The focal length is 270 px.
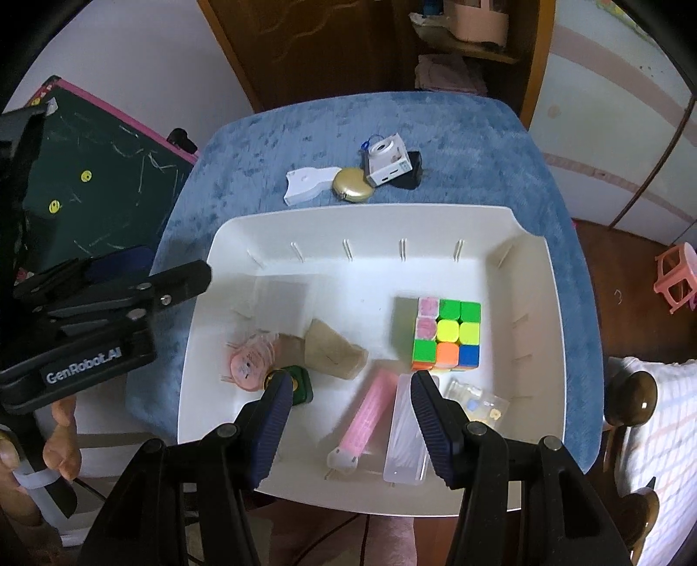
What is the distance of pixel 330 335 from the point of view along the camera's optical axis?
0.25 meters

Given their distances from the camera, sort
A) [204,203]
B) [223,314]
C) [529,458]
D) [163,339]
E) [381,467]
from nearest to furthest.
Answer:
[529,458], [381,467], [223,314], [163,339], [204,203]

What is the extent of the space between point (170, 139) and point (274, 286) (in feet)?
2.00

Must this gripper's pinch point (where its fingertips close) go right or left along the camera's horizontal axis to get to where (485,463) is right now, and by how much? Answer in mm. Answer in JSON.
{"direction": "right", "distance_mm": 36}

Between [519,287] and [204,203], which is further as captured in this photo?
[204,203]

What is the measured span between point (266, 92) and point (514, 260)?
1.54 m

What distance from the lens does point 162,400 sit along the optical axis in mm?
280

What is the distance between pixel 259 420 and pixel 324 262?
0.23 metres

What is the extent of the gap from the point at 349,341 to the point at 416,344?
66 mm

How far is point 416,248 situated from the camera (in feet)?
0.87

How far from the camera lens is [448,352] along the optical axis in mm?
194

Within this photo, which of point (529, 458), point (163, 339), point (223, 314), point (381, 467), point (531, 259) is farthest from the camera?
point (163, 339)

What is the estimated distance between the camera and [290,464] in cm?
22.4

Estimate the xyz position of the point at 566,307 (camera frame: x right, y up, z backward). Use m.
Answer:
(0.241, 0.000, -0.232)

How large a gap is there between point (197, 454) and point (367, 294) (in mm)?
231

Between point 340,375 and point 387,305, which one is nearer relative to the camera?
point 340,375

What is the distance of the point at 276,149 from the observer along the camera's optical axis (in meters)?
0.39

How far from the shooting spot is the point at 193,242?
35.5 cm

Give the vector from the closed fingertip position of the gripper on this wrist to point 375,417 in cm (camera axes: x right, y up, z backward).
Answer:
(1.9, -5.9, -9.0)

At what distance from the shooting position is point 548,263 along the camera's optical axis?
170 mm

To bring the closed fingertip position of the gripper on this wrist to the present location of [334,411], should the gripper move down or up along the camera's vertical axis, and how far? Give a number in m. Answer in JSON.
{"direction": "down", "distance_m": 0.064}

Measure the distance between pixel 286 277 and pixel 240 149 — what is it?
32.2 cm

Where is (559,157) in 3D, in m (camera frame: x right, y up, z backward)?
(0.754, 0.547, -0.647)

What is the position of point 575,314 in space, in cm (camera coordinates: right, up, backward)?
(25.2, -0.8, -22.7)

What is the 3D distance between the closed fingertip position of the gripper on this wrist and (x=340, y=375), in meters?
0.11

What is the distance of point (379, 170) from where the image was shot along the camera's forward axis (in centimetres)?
28.7

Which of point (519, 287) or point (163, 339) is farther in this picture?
point (163, 339)
